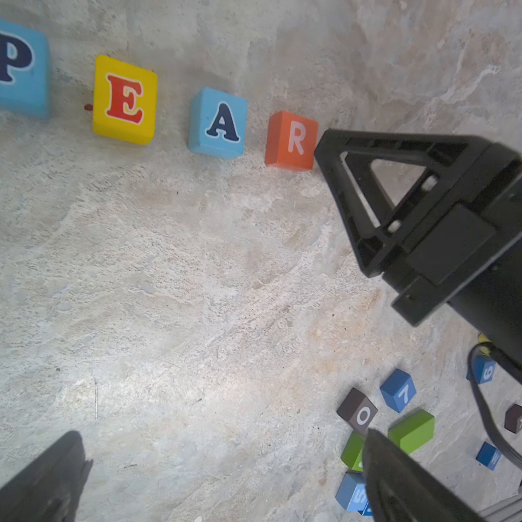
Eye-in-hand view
**Question:** side-to-side offset of the cube located at (294,131) from fingertips
Measure in millimetres.
**Answer:** right 44 millimeters

**Question:** How far apart are the fingertips and the block located at (7,51)? Measure in millimetres.
**Answer:** 165 millimeters

**Question:** How far must you still advance to be level with the cube located at (294,131)? Measure in millimetres.
**Answer:** 144 millimeters

